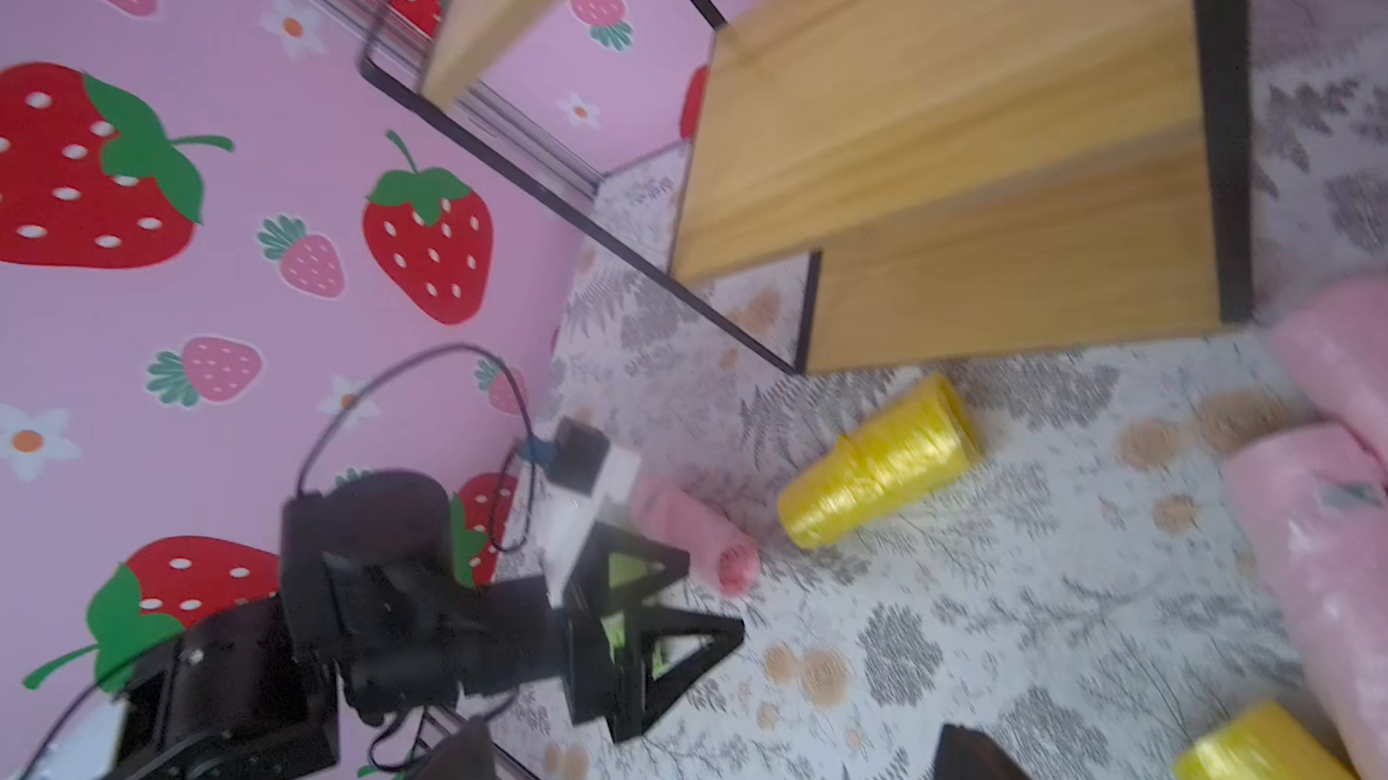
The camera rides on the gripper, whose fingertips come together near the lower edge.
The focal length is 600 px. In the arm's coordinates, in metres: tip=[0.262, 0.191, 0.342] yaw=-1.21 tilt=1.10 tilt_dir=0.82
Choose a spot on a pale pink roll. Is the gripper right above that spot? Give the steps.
Pale pink roll: pixel (1373, 663)
Where the gripper would land: (1122, 762)
Gap right in the image ≈ 0.102 m
Gap up in the image ≈ 0.033 m
Image right, in the arm's axes = (cos(yaw), sin(yaw)) = (cos(-1.21), sin(-1.21)) = (0.353, -0.936)
Image up, in the arm's axes = (-sin(yaw), cos(yaw)) = (0.936, 0.353)
Move = gap right · image right + gap up · image up = 0.102 · (0.353, -0.936) + 0.033 · (0.936, 0.353) = (0.067, -0.084) m
Goal = tip + move = (0.262, 0.191) + (0.067, -0.084) = (0.329, 0.107) m
Distance to move = √(0.067² + (-0.084)²) = 0.107 m
Lined up (within 0.02 m)? 0.107 ≥ 0.02, so no
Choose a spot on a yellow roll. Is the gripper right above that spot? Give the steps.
Yellow roll: pixel (911, 449)
Where the gripper would land: (1122, 762)
Gap right in the image ≈ -0.068 m
Gap up in the image ≈ 0.172 m
Image right, in the arm's axes = (cos(yaw), sin(yaw)) = (cos(-1.21), sin(-1.21)) = (0.353, -0.936)
Image up, in the arm's axes = (-sin(yaw), cos(yaw)) = (0.936, 0.353)
Move = gap right · image right + gap up · image up = -0.068 · (0.353, -0.936) + 0.172 · (0.936, 0.353) = (0.137, 0.124) m
Goal = tip + move = (0.262, 0.191) + (0.137, 0.124) = (0.399, 0.315) m
Distance to move = √(0.137² + 0.124²) = 0.185 m
Lined up (within 0.02 m)? 0.185 ≥ 0.02, so no
